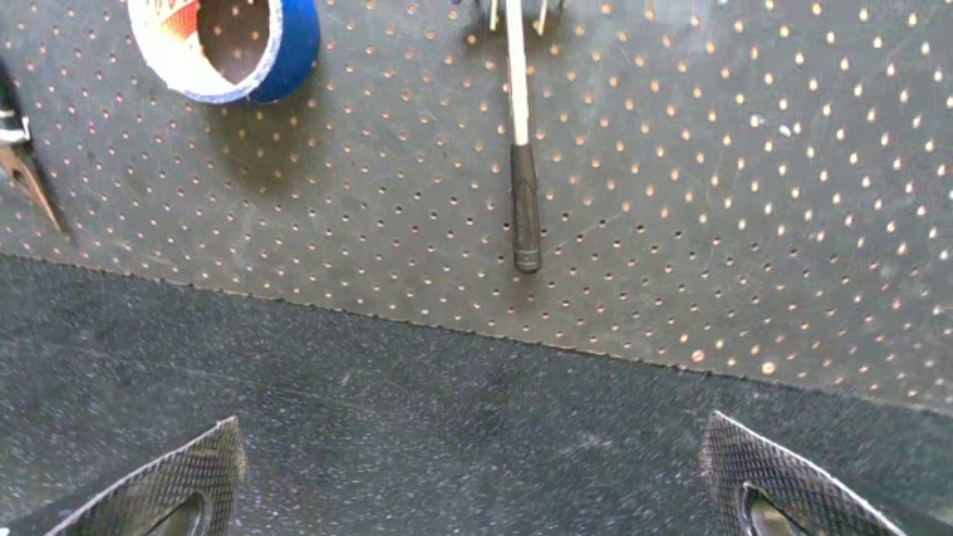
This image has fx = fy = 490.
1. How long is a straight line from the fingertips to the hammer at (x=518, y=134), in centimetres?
about 24.2 cm
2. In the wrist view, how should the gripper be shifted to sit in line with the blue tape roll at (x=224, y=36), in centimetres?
left 16.8 cm / up 6.0 cm
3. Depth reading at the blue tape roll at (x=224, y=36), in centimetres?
about 31.6 cm
